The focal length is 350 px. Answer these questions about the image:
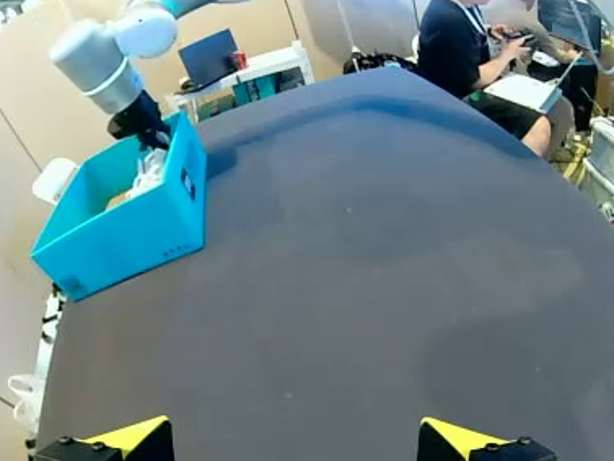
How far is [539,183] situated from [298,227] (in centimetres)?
42.1

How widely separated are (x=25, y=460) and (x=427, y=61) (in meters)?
2.578

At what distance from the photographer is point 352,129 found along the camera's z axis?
0.748m

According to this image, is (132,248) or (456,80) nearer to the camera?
(132,248)

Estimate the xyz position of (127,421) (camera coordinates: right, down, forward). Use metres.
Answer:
(-0.232, 0.234, 0.347)

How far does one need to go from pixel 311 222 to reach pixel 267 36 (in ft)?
6.836

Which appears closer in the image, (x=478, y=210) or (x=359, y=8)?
(x=478, y=210)

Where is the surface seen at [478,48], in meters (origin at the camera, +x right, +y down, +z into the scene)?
(0.714, -0.811, 1.192)

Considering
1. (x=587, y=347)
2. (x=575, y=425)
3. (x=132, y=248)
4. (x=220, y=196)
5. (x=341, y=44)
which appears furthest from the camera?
(x=341, y=44)

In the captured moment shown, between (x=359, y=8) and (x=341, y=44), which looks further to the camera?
(x=341, y=44)

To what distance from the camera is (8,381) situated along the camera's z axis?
39.32 inches

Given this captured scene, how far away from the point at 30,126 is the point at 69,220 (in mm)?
2133

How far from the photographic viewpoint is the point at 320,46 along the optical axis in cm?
216.8

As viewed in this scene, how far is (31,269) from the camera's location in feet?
5.568

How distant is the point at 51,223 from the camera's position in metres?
0.552

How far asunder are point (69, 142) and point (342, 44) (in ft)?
6.925

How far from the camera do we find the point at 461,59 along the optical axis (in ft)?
3.940

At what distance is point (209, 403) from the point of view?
34.7cm

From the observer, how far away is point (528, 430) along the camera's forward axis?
9.45 inches

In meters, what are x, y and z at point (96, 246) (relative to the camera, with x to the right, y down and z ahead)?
(-0.347, 0.014, 0.497)

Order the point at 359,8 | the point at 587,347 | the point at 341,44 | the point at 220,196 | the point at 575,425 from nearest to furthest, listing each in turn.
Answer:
1. the point at 575,425
2. the point at 587,347
3. the point at 220,196
4. the point at 359,8
5. the point at 341,44

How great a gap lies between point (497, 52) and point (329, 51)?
1202mm

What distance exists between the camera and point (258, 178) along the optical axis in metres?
0.682
